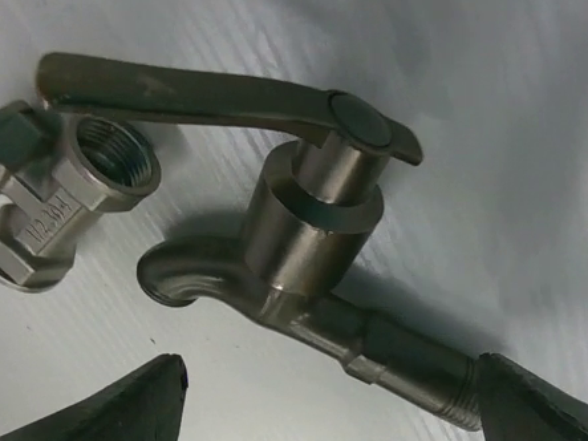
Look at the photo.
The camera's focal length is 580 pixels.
Which direction and how far sideways to align the fingertips with the small threaded fitting at (45, 178) in cm? Return JSON. Count left as positive. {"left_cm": 7.1}
How far do I need to slide sideways to line up with the tap at (305, 245) in cm? Return JSON. Use signs: + is left. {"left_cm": 0.5}
Along the gripper's forward direction, how far do the fingertips have left to the tap at (305, 245) in cm? Return JSON. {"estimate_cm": 0.9}
